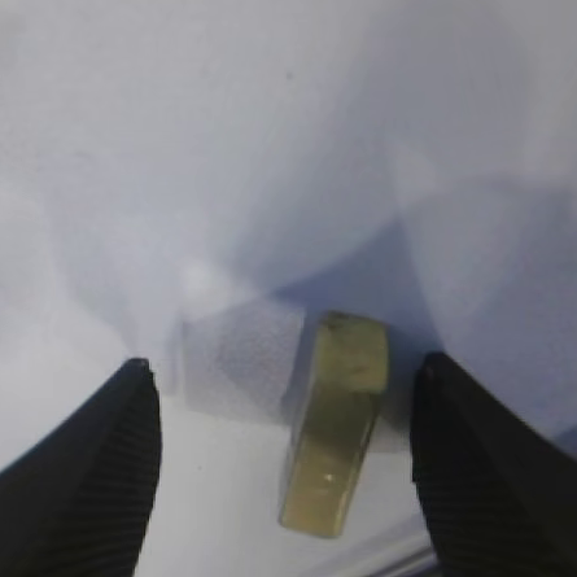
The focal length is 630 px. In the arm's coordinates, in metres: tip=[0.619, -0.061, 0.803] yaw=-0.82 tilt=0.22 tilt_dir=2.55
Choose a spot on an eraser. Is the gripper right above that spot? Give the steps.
Eraser: pixel (335, 423)
Going straight down, the gripper lands at: (287, 362)
Offset right in the image ≈ 0.012 m
Offset up in the image ≈ 0.005 m, ignoring height (the point only appears below the landing spot because of the viewpoint)
Image right, in the arm's axes = (cos(yaw), sin(yaw)) = (cos(-0.82), sin(-0.82)) = (0.682, -0.731)
Image up, in the arm's axes = (-sin(yaw), cos(yaw)) = (0.731, 0.682)
Move = offset right × image right + offset up × image up = 0.012 × (0.682, -0.731) + 0.005 × (0.731, 0.682) = (0.012, -0.005) m
Target = tip + move = (0.619, -0.061) + (0.012, -0.005) = (0.631, -0.066) m
Distance to move = √(0.012² + (-0.005)²) = 0.013 m
Lined up (within 0.02 m)? 0.013 < 0.02, so yes
